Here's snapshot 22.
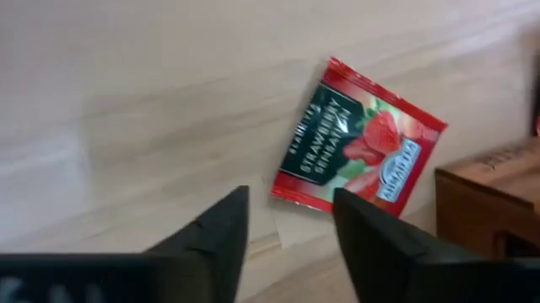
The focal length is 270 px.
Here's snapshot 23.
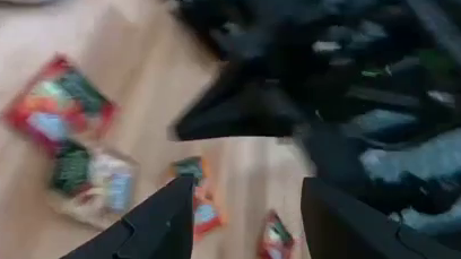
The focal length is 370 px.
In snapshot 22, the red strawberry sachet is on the right.
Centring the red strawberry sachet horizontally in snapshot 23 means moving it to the right.
